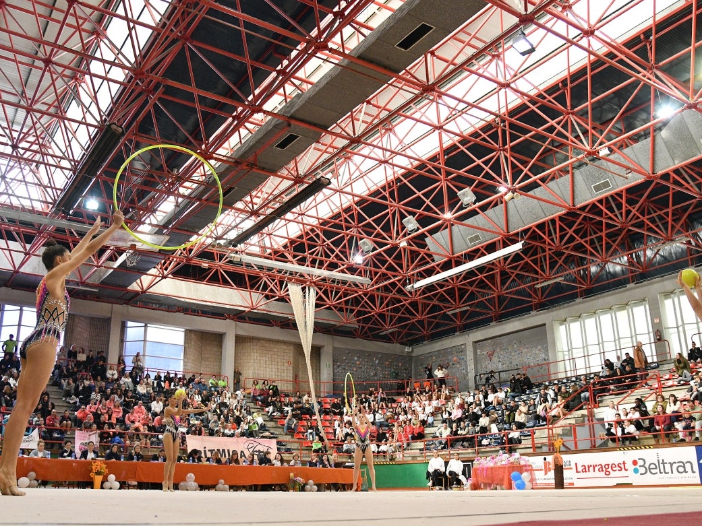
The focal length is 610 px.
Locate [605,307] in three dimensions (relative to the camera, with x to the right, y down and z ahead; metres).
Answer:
(11.53, 2.03, 28.56)

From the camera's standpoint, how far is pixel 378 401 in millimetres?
31674

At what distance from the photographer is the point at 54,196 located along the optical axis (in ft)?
66.0

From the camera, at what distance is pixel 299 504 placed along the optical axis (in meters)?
4.07

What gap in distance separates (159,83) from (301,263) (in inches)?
632

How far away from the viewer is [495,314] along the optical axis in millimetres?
32800

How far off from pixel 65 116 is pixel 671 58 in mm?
15085

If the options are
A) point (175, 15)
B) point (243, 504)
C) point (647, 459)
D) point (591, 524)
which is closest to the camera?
point (591, 524)

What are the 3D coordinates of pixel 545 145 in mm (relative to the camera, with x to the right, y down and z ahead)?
(5581, -3382, 17882)

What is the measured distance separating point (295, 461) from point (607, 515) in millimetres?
21505

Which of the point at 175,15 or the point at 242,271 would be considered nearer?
the point at 175,15

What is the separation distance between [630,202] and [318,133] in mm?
15923

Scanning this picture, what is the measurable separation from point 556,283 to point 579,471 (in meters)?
15.1

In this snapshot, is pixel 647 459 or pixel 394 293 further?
pixel 394 293

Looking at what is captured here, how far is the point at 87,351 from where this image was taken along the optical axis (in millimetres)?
28665

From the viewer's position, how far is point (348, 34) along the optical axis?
17.4m

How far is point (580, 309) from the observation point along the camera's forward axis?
29.6 meters

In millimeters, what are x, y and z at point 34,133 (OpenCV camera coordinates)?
(-9355, -3842, 17203)

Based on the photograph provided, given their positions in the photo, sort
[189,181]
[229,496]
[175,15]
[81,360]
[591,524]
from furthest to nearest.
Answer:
[81,360] > [189,181] > [175,15] > [229,496] > [591,524]

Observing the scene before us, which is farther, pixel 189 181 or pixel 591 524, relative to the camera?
pixel 189 181

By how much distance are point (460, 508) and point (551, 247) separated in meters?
23.9

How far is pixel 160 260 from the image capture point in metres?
23.4

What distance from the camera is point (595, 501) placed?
4.33 meters
